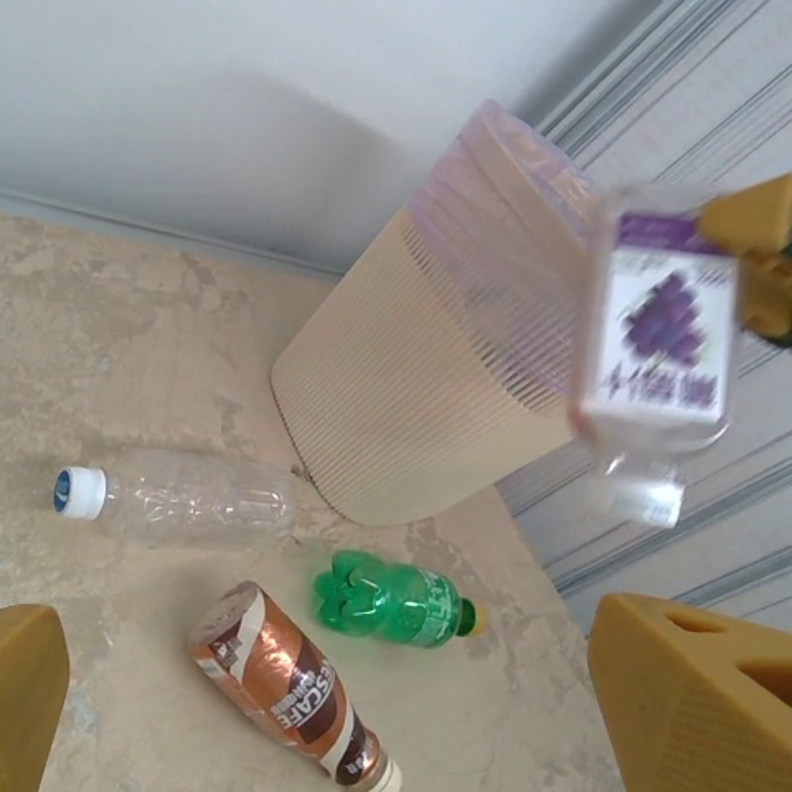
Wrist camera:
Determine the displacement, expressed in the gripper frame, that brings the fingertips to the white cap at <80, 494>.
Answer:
Left 14.0 centimetres, down 14.5 centimetres and forward 23.9 centimetres
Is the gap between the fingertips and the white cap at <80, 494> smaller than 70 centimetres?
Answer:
Yes
